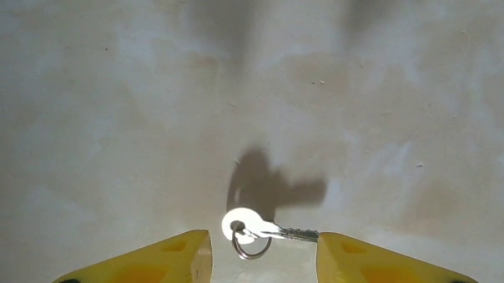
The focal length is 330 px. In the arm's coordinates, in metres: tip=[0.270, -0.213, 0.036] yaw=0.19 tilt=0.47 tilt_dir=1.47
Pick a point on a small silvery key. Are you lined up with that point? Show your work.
Small silvery key: pixel (271, 232)
Going straight down, the gripper lands at: (254, 223)
Error right in the image ~ 0.005 m
Error up in the image ~ -0.004 m
Image right, in the arm's axes = (cos(yaw), sin(yaw)) = (cos(0.19), sin(0.19)) = (0.982, 0.189)
Image up, in the arm's axes = (-sin(yaw), cos(yaw)) = (-0.189, 0.982)
Move = error right * image right + error up * image up = 0.005 * (0.982, 0.189) + (-0.004) * (-0.189, 0.982) = (0.006, -0.003) m
Target = tip + move = (0.270, -0.213) + (0.006, -0.003) = (0.276, -0.216) m
Distance to move = sqrt(0.006**2 + (-0.003)**2) = 0.007 m
Lined up (within 0.02 m)? 0.007 < 0.02, so yes
